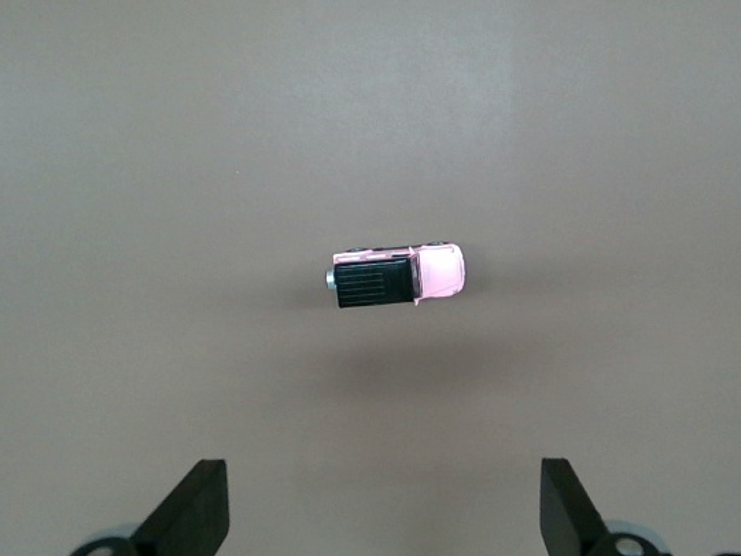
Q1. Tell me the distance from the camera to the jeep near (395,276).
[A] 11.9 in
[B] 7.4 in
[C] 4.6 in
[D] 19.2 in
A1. D

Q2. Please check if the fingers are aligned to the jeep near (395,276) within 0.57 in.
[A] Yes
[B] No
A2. B

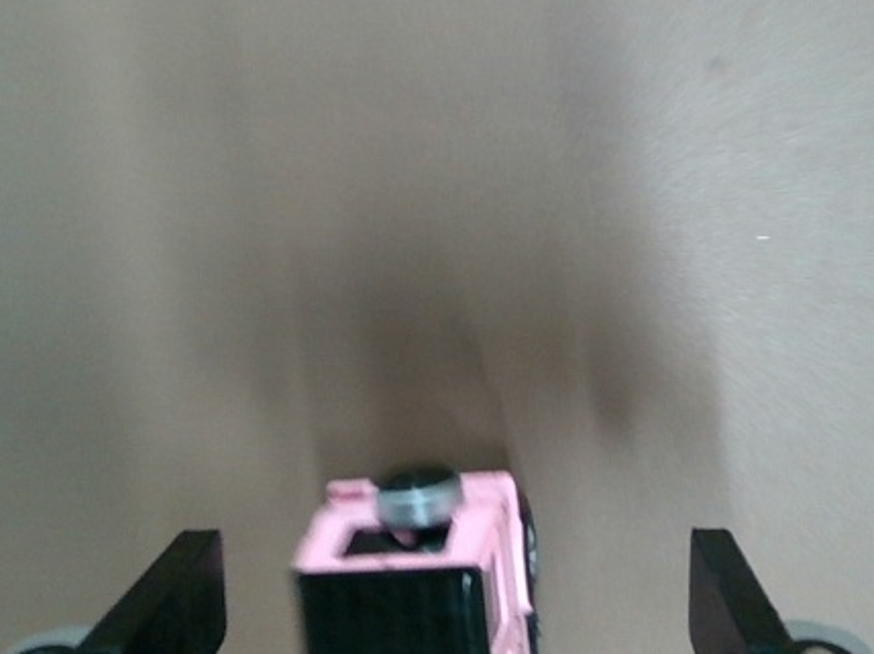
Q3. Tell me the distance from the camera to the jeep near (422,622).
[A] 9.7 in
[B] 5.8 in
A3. B

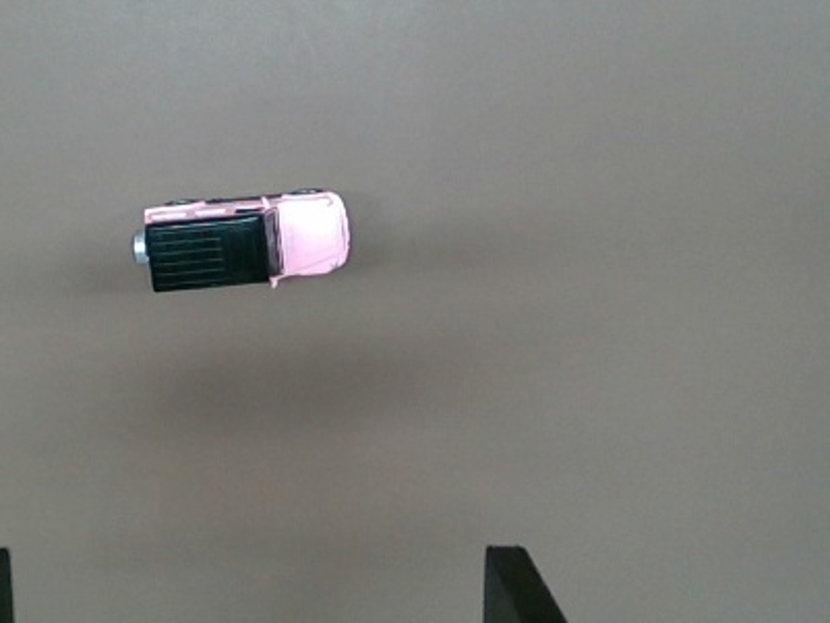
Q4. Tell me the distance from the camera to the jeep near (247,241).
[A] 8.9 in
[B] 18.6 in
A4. B

